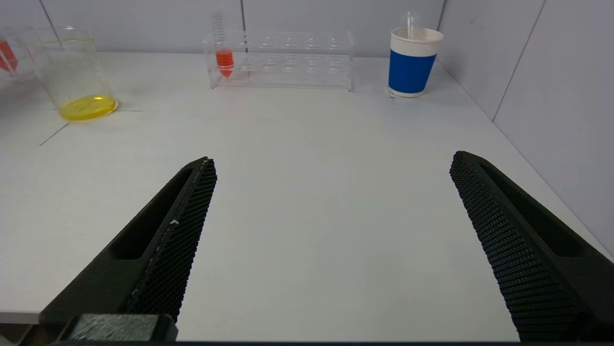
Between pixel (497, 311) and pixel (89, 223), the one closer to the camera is pixel (497, 311).
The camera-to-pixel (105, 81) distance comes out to 435mm.
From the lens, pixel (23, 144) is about 379mm away.
